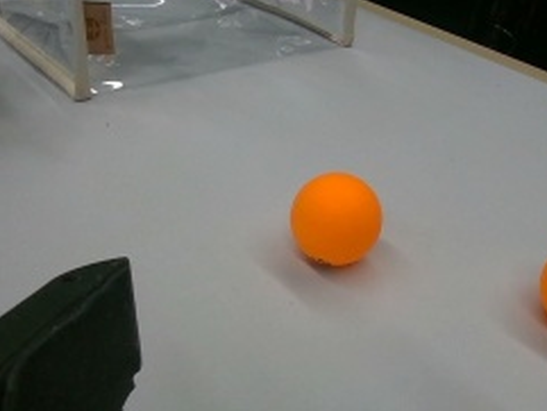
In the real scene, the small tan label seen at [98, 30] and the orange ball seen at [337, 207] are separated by 8 in, point to point.
